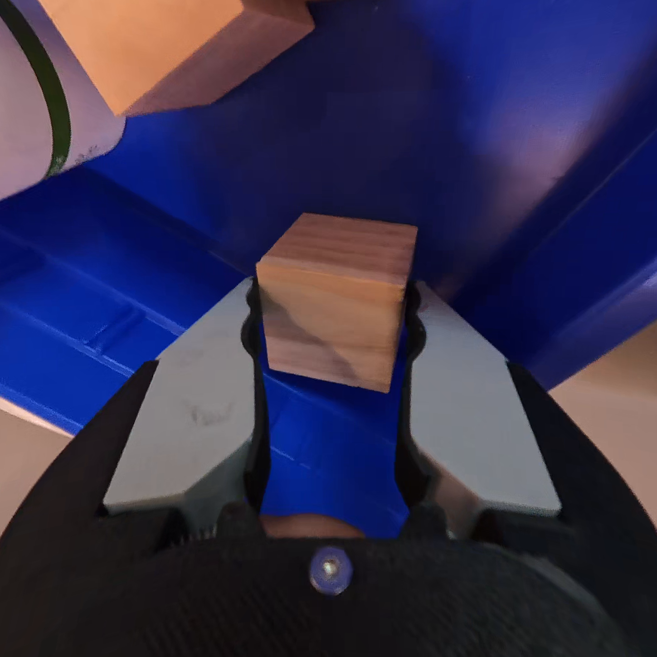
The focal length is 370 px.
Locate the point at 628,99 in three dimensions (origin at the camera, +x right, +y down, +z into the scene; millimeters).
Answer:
(94, -72, 109)

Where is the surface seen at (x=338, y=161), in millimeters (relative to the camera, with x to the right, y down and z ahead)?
(4, -68, 145)

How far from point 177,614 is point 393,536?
115 millimetres

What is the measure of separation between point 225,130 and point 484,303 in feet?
0.44

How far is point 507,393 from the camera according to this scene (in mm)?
83

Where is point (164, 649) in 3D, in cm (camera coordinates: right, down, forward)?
(-1.9, 3.7, 4.5)

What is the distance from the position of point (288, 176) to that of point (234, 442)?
0.12m

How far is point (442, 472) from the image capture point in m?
0.07

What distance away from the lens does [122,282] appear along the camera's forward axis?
0.527 feet

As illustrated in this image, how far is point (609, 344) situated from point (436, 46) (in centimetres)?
10.8

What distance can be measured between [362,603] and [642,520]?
48 millimetres

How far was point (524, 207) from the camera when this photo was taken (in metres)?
0.14

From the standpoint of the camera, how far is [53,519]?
61 mm

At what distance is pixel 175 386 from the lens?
0.09 metres

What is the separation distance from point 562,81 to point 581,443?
0.11m

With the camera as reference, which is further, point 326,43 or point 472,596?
point 326,43

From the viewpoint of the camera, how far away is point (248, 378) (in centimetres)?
8.8

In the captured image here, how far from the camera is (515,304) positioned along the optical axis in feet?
0.46

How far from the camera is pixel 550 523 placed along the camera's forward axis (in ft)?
0.20
